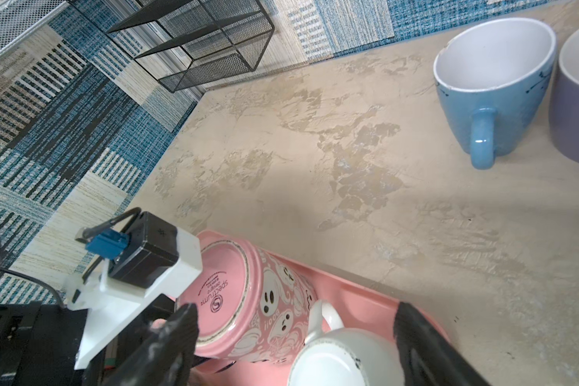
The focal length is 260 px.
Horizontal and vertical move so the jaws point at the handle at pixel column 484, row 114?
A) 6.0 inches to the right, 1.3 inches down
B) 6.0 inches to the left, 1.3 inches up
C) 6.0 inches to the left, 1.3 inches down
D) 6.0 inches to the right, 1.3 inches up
D) 6.0 inches to the right, 1.3 inches up
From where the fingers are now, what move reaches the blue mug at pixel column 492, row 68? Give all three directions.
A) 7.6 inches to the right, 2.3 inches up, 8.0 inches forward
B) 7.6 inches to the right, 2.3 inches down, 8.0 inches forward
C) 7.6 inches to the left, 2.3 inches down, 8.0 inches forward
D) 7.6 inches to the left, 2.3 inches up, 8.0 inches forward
A) 7.6 inches to the right, 2.3 inches up, 8.0 inches forward
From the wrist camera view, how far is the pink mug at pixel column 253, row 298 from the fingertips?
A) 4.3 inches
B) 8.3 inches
A) 4.3 inches
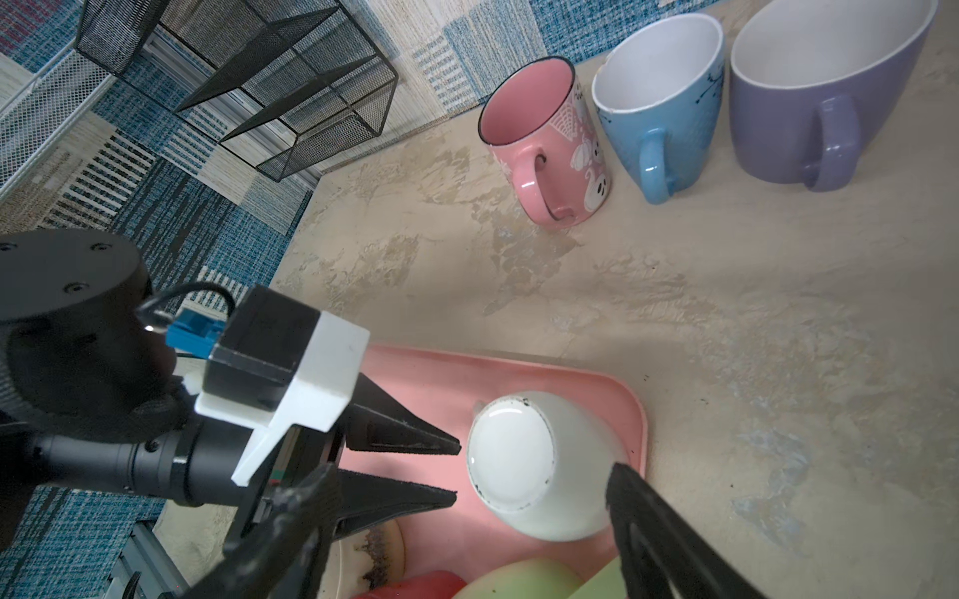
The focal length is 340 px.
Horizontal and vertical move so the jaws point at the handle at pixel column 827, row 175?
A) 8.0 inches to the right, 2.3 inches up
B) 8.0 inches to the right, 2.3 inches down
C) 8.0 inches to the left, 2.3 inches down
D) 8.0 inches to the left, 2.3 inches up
A) 8.0 inches to the right, 2.3 inches up
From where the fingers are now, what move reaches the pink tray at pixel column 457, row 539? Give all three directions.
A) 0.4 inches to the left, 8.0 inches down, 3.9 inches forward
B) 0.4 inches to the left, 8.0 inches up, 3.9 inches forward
A) 0.4 inches to the left, 8.0 inches down, 3.9 inches forward
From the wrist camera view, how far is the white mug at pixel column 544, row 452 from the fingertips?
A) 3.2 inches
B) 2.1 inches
A) 3.2 inches
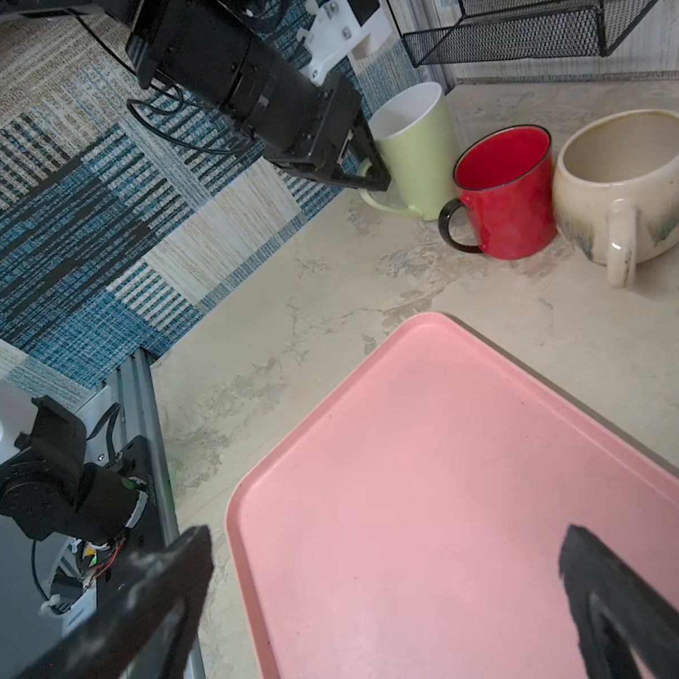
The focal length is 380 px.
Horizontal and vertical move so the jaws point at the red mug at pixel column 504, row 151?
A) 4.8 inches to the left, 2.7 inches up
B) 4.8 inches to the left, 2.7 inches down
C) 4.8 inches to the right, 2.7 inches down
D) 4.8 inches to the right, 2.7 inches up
D) 4.8 inches to the right, 2.7 inches up
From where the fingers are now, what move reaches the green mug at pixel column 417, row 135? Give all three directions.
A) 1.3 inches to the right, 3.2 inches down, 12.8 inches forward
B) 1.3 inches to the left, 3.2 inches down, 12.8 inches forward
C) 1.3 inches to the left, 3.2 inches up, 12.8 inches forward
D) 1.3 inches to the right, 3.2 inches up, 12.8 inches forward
D) 1.3 inches to the right, 3.2 inches up, 12.8 inches forward
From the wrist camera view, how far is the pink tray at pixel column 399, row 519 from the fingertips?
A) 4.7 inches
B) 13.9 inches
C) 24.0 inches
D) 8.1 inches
D) 8.1 inches
